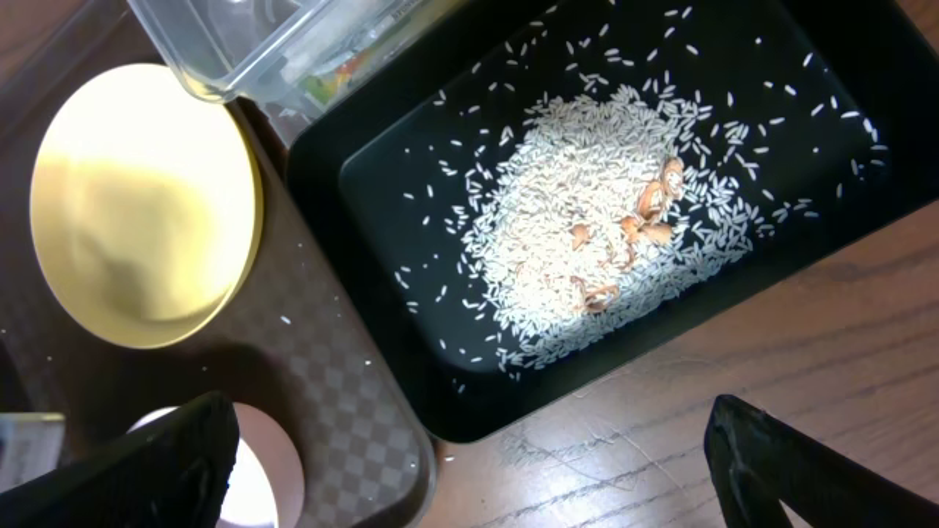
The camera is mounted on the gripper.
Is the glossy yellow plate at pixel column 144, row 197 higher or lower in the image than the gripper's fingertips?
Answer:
higher
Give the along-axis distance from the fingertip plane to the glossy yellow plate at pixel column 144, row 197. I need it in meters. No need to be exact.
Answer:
about 0.24m
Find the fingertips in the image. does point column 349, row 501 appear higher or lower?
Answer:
lower
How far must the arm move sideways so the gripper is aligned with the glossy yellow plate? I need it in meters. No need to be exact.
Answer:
0.22m to the left
